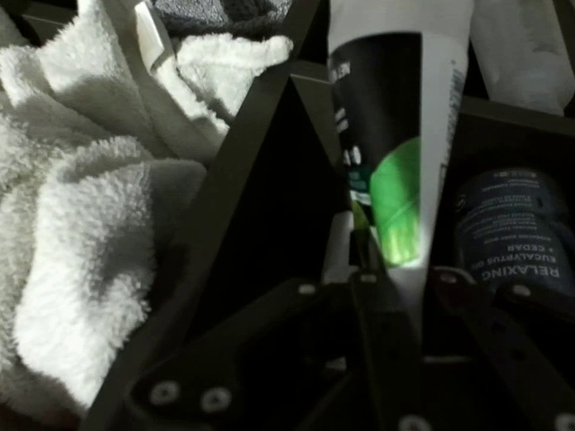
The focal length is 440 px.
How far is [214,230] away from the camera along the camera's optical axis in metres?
0.18

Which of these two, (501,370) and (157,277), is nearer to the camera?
(501,370)

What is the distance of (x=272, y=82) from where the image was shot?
10.12 inches

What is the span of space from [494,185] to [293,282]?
0.582ft

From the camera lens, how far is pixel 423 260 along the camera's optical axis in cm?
13.6

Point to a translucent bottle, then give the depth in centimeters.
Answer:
[526, 66], 30.7 centimeters

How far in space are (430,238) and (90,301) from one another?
0.11 meters

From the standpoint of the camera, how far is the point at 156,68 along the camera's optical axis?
258 mm

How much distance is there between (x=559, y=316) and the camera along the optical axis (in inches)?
4.18

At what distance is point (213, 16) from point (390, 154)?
33.4cm

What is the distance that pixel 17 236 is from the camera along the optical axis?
0.547 feet

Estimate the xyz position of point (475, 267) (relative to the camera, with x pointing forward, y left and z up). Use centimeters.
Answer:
(22.5, -9.8, -2.7)

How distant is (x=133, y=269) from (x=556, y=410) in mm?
133

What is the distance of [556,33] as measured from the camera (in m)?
0.33

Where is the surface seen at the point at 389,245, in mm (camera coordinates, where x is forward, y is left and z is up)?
(141, -33, -10)

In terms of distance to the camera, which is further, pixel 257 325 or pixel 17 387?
pixel 17 387

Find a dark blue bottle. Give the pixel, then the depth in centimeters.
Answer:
[511, 233], 22.3 centimeters

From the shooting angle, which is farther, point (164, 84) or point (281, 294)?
point (164, 84)

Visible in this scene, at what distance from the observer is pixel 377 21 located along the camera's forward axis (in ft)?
0.48
